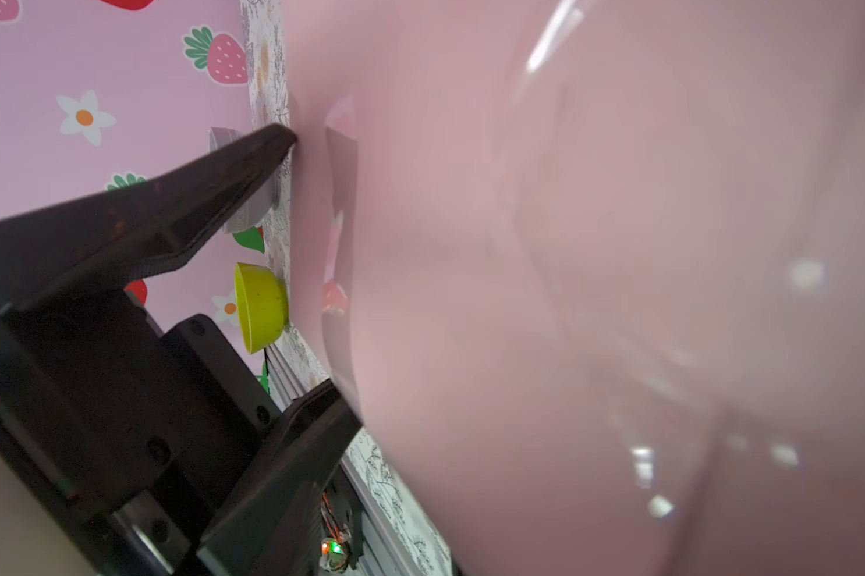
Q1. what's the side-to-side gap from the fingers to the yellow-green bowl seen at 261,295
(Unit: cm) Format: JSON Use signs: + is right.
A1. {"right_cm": -14.7}

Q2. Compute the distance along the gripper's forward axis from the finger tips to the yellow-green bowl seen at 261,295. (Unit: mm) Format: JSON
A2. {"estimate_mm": 359}

